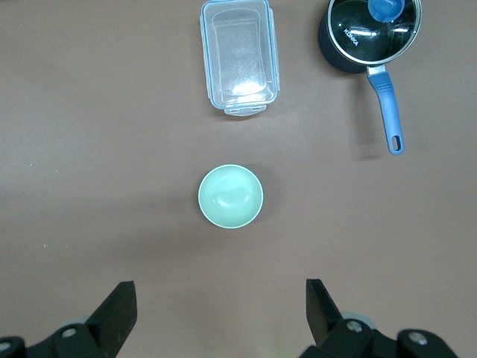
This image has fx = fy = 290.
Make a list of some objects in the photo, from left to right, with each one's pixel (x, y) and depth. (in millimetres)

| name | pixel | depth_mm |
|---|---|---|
| mint green bowl | [230, 196] | 642 |
| clear plastic food container | [238, 38] | 580 |
| blue saucepan | [355, 36] | 538 |
| glass pot lid | [362, 39] | 538 |

